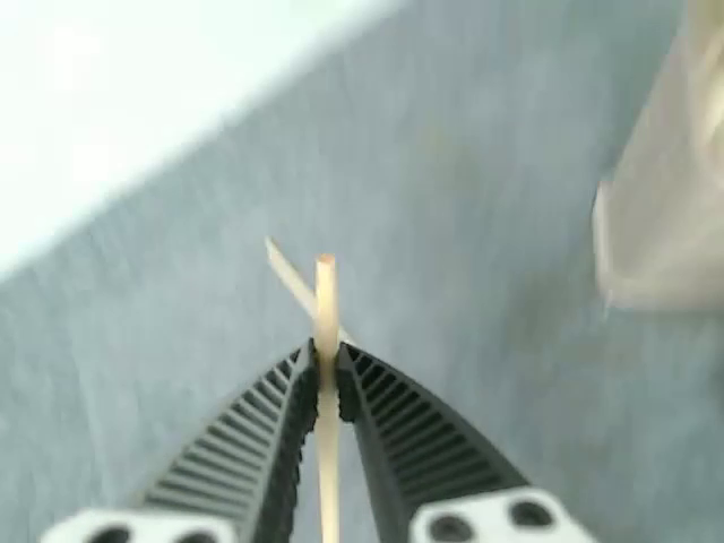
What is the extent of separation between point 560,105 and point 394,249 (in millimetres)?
142

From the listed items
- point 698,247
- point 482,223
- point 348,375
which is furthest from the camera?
point 482,223

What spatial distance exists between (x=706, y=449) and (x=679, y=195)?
0.163m

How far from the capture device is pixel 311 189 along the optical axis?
1.193 feet

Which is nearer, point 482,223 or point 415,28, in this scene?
point 482,223

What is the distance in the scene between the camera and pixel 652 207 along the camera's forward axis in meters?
0.216

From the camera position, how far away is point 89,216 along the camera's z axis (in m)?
0.406

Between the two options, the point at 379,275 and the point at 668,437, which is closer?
the point at 668,437

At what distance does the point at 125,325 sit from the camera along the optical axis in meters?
0.375

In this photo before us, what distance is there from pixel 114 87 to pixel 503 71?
0.257 metres

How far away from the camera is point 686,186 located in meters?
0.177

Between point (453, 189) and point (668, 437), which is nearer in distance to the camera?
point (668, 437)

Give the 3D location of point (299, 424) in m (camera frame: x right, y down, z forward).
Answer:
(-0.013, 0.032, 0.107)

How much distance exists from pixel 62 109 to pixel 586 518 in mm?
393

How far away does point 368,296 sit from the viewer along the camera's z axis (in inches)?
13.21

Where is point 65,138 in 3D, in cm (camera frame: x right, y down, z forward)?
(-19.8, -9.0, 34.4)

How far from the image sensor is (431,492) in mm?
83

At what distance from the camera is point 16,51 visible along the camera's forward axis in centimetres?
28.2

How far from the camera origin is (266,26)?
13.82 inches

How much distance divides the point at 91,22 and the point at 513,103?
261 millimetres

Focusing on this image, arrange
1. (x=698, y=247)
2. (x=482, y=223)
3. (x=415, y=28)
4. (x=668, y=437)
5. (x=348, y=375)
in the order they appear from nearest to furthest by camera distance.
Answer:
(x=348, y=375), (x=698, y=247), (x=668, y=437), (x=482, y=223), (x=415, y=28)

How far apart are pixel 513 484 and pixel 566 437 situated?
0.232 meters

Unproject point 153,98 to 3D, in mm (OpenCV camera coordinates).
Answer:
(-142, -119, 353)
